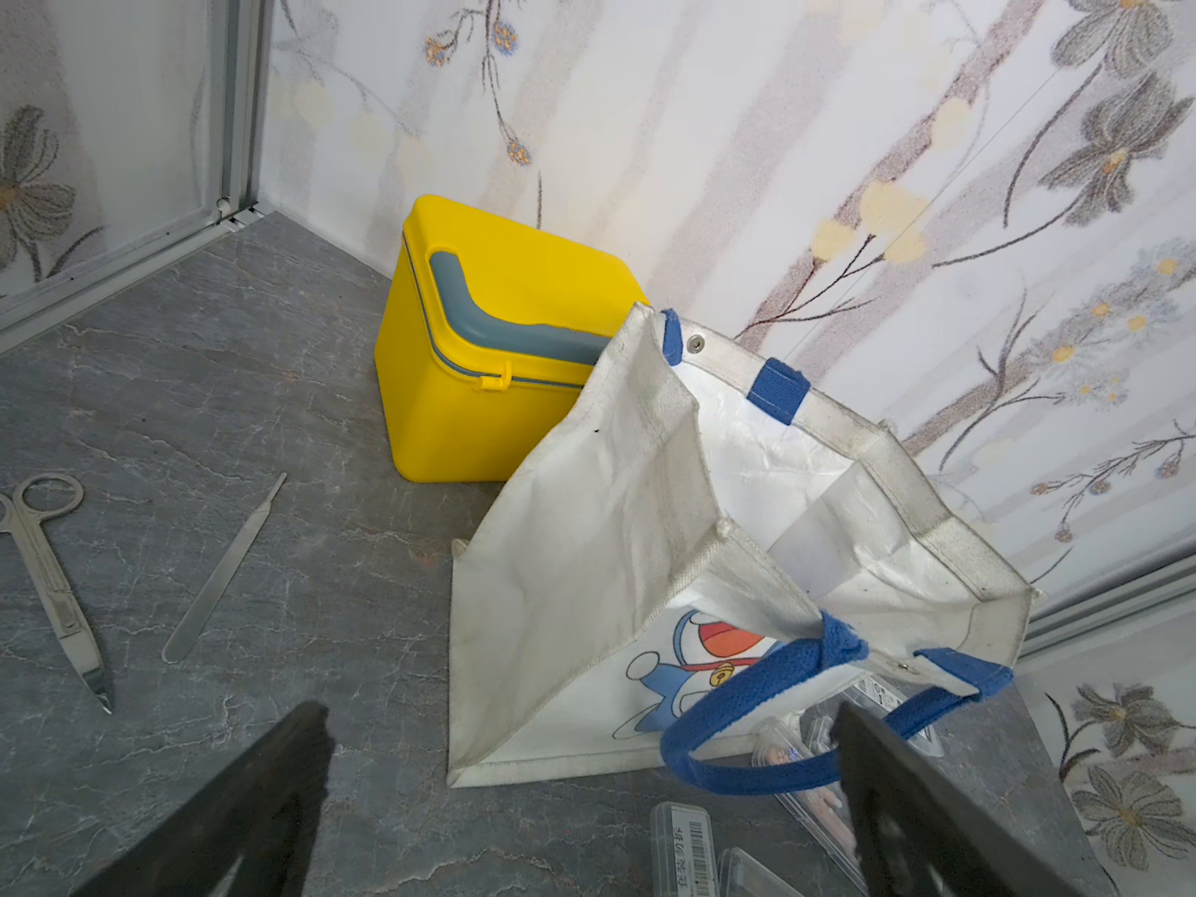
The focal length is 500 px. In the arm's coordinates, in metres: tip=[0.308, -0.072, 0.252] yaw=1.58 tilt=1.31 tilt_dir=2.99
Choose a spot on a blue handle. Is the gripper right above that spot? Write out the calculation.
Blue handle: at (810, 655)
Going straight down, the gripper lands at: (322, 881)
Offset right in the picture: about 0.122 m
Offset up in the picture: about 0.052 m
Picture right, in the arm's axes = (cos(yaw), sin(yaw)) = (cos(1.58), sin(1.58)) = (-0.009, 1.000)
Picture up, in the arm's axes = (-sin(yaw), cos(yaw)) = (-1.000, -0.009)
Move = offset right * picture right + offset up * picture up = 0.122 * (-0.009, 1.000) + 0.052 * (-1.000, -0.009) = (-0.053, 0.122) m
Goal = tip + move = (0.308, -0.072) + (-0.053, 0.122) = (0.255, 0.050) m
Length of the move = sqrt((-0.053)^2 + 0.122^2) = 0.133 m
Lined up (within 0.02 m)? 0.133 >= 0.02, so no
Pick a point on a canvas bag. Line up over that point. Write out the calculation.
Canvas bag: at (715, 555)
Going straight down, the gripper lands at: (322, 881)
Offset right in the picture: about 0.065 m
Offset up in the picture: about 0.067 m
Picture right, in the arm's axes = (cos(yaw), sin(yaw)) = (cos(1.58), sin(1.58)) = (-0.009, 1.000)
Picture up, in the arm's axes = (-sin(yaw), cos(yaw)) = (-1.000, -0.009)
Move = offset right * picture right + offset up * picture up = 0.065 * (-0.009, 1.000) + 0.067 * (-1.000, -0.009) = (-0.068, 0.064) m
Goal = tip + move = (0.308, -0.072) + (-0.068, 0.064) = (0.240, -0.008) m
Length of the move = sqrt((-0.068)^2 + 0.064^2) = 0.093 m
Lined up before the move (within 0.02 m)? 0.093 >= 0.02, so no
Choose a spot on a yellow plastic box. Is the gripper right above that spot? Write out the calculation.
Yellow plastic box: at (506, 309)
Going straight down, the gripper lands at: (322, 881)
Offset right in the picture: about -0.007 m, after correcting for the viewing angle (in raw pixels, the point is right of the landing spot)
Offset up in the picture: about 0.256 m
Picture right, in the arm's axes = (cos(yaw), sin(yaw)) = (cos(1.58), sin(1.58)) = (-0.009, 1.000)
Picture up, in the arm's axes = (-sin(yaw), cos(yaw)) = (-1.000, -0.009)
Move = offset right * picture right + offset up * picture up = -0.007 * (-0.009, 1.000) + 0.256 * (-1.000, -0.009) = (-0.256, -0.009) m
Goal = tip + move = (0.308, -0.072) + (-0.256, -0.009) = (0.052, -0.081) m
Length of the move = sqrt((-0.256)^2 + (-0.009)^2) = 0.256 m
Lined up (within 0.02 m)? 0.256 >= 0.02, so no
